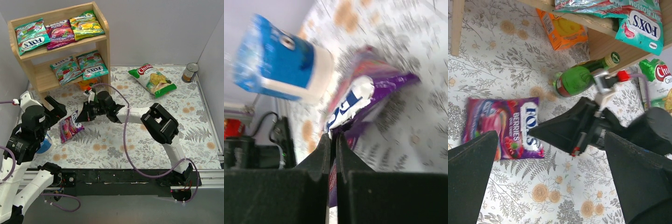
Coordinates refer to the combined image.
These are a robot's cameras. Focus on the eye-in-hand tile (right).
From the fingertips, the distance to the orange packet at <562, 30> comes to 423 mm.
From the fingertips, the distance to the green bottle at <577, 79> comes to 291 mm.
